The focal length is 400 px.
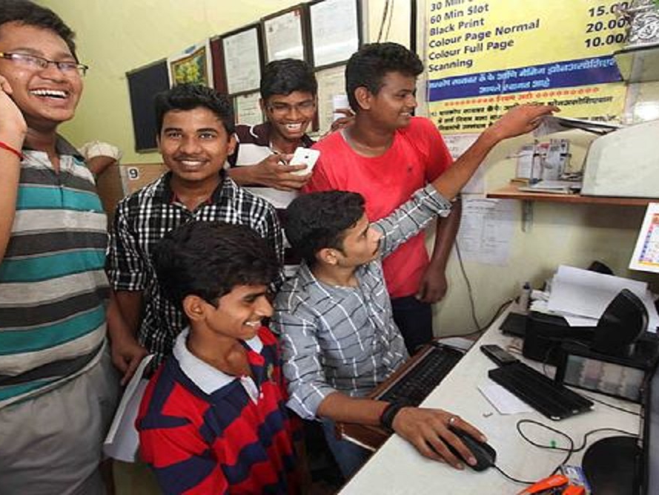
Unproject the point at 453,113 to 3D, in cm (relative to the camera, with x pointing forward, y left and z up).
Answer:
(165, -49, 54)

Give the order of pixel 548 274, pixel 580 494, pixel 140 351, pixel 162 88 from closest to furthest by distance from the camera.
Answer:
1. pixel 580 494
2. pixel 140 351
3. pixel 548 274
4. pixel 162 88

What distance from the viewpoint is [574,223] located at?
5.03 feet

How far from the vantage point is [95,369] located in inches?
43.2

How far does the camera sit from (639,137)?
1141 millimetres

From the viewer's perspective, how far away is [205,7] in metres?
2.15

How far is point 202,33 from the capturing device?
221 centimetres

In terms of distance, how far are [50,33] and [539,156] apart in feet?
4.94

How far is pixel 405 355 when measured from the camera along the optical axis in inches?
55.3

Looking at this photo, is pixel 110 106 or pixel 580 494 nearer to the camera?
pixel 580 494

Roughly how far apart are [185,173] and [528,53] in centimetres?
125

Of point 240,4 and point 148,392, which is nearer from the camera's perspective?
point 148,392

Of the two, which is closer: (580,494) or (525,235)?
(580,494)

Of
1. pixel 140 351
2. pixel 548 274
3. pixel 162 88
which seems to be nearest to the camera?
pixel 140 351

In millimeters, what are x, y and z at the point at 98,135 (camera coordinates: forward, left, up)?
(3174, 1897, 915)

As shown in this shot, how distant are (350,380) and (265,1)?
180cm

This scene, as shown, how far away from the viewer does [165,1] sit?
231cm

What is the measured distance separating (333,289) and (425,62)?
1054 mm

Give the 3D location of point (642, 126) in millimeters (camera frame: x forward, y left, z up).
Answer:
(1132, -836, 325)

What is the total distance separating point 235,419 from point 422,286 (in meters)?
1.00

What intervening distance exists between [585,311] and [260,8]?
190 cm

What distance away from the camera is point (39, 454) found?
0.97 m

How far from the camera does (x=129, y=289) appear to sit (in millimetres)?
1301
